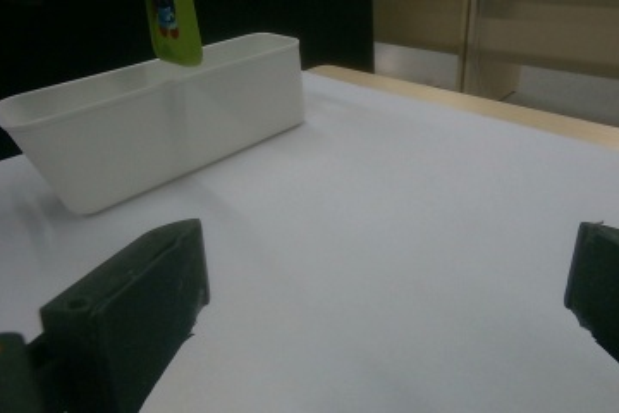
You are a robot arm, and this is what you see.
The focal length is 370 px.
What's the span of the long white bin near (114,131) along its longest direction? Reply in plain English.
The overall length of the long white bin near (114,131) works out to 25.6 centimetres.
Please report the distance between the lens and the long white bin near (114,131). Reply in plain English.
Measured from the camera, the long white bin near (114,131) is 31.7 centimetres away.
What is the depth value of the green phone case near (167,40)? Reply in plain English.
Relative to the camera, the green phone case near (167,40) sits at a depth of 30.9 centimetres.
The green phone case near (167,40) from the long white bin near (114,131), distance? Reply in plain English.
Going straight from the green phone case near (167,40) to the long white bin near (114,131) covers 9.0 centimetres.
